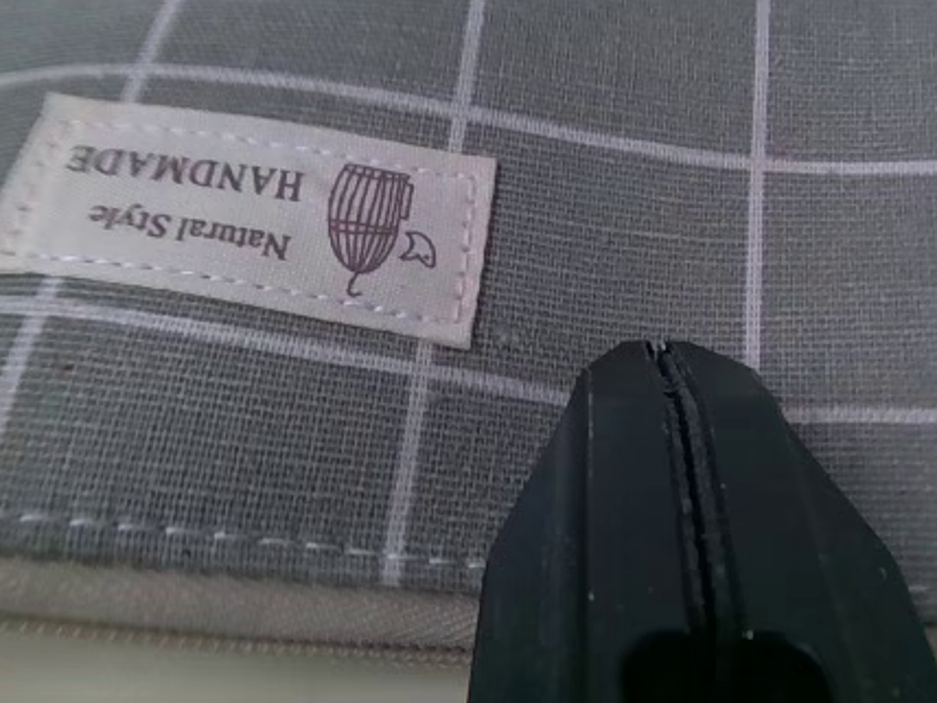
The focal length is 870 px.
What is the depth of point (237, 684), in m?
0.088
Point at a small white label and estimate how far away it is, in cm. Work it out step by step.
Position in the image: (237, 213)
Edges: (8, 178), (483, 253)
Apparent span = √((483 - 8)² + (253 - 178)²) = 481 px
Actual span ≈ 5.9 cm
Distance from the camera = focal length × actual span / apparent span = 870 × 5.9 / 481 = 10.7 cm
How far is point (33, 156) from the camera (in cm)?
10.7
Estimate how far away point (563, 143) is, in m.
0.111
